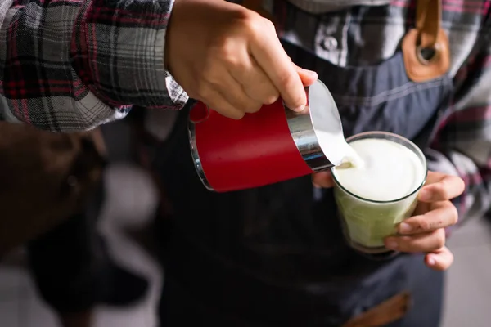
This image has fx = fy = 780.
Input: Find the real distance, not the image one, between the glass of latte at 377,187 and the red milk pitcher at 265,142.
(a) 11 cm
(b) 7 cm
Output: a
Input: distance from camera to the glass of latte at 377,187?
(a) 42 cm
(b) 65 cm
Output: b
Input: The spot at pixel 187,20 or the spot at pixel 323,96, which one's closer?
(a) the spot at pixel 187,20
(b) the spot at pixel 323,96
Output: a
